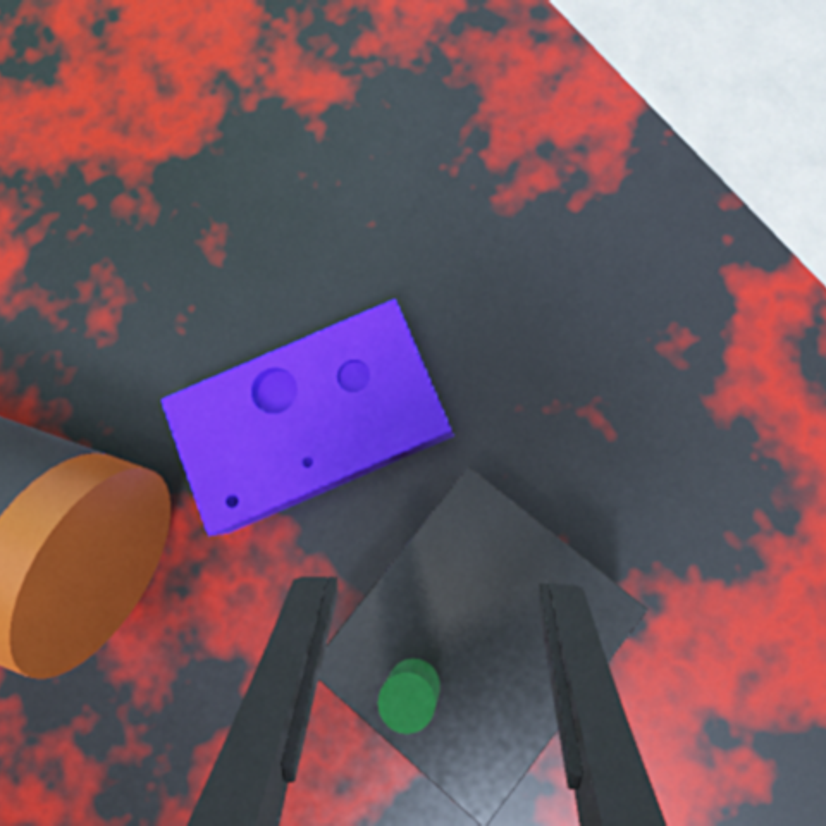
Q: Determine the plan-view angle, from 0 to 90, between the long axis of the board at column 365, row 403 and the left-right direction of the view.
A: 22 degrees
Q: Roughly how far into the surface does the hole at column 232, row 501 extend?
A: 0.3 inches
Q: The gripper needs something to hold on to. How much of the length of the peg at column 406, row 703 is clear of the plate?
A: 0.6 inches
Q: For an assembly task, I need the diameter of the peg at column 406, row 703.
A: 0.6 inches
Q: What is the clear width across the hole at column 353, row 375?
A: 0.5 inches
